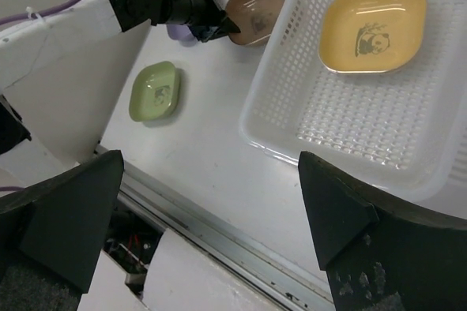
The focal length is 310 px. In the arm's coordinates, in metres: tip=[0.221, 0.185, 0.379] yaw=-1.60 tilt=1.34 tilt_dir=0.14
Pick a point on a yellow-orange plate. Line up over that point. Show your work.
Yellow-orange plate: at (372, 27)
Spot straight below the gripper: (370, 222)
Offset right in the picture ≈ 0.059 m
Offset up in the picture ≈ 0.289 m
Picture right, in the arm's axes = (cos(yaw), sin(yaw)) = (cos(-1.60), sin(-1.60)) = (-0.029, -1.000)
Picture up, in the arm's axes = (-sin(yaw), cos(yaw)) = (1.000, -0.029)
Move = offset right · picture right + offset up · picture up = 0.059 · (-0.029, -1.000) + 0.289 · (1.000, -0.029) = (0.287, -0.067) m
New position = tip + move = (0.221, 0.185) + (0.287, -0.067) = (0.508, 0.118) m
Length of the move = √(0.287² + (-0.067)²) = 0.295 m
Already lined up (within 0.02 m)? 0.295 ≥ 0.02, so no
